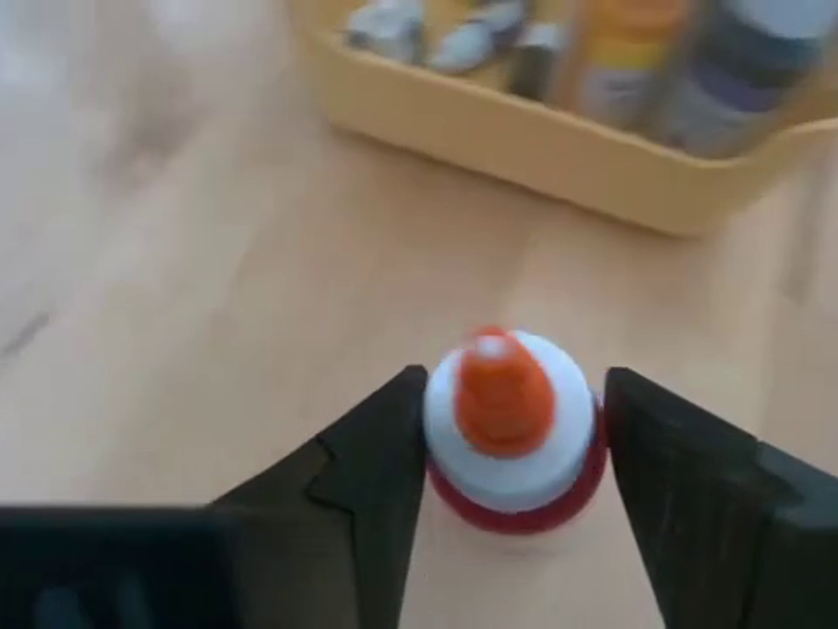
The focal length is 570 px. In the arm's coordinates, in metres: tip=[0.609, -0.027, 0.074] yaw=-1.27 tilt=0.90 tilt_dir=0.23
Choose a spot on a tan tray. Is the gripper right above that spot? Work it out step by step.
Tan tray: pixel (524, 142)
Going straight down, the gripper lands at: (474, 490)
Error right in the picture ~ 0.012 m
Error up in the picture ~ 0.104 m
Picture right, in the arm's axes = (cos(yaw), sin(yaw)) = (cos(-1.27), sin(-1.27)) = (0.296, -0.955)
Picture up, in the arm's axes = (-sin(yaw), cos(yaw)) = (0.955, 0.296)
Move = error right * picture right + error up * picture up = 0.012 * (0.296, -0.955) + 0.104 * (0.955, 0.296) = (0.103, 0.019) m
Goal = tip + move = (0.609, -0.027) + (0.103, 0.019) = (0.712, -0.008) m
Distance to move = sqrt(0.103**2 + 0.019**2) = 0.105 m
Lined up (within 0.02 m)? 0.105 >= 0.02, so no
